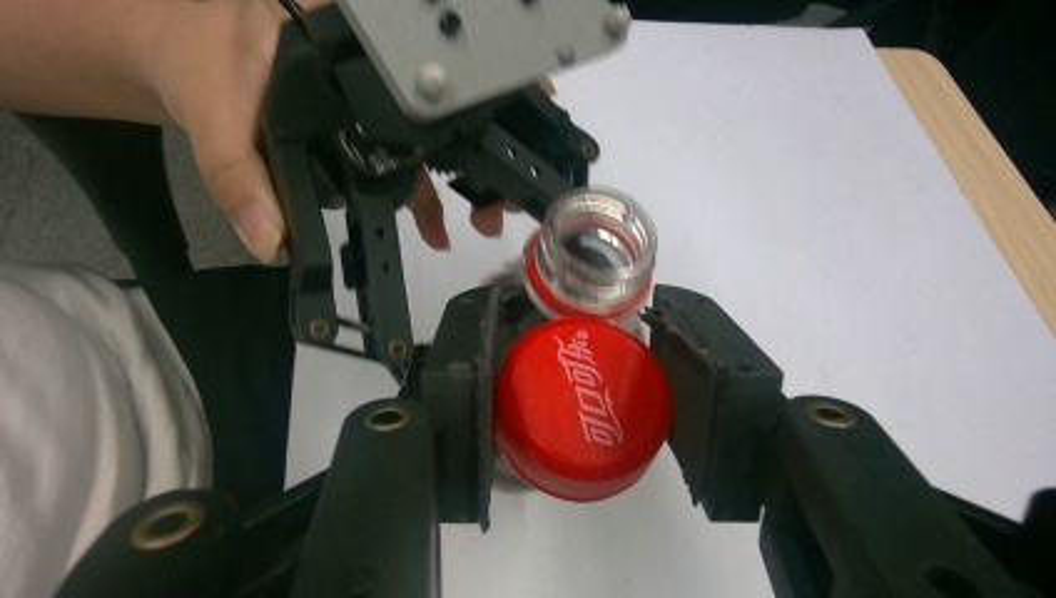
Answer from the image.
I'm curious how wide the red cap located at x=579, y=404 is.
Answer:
It's about 1.1 inches across.
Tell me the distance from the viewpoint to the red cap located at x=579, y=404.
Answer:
It's roughly 3.4 inches from the lens.
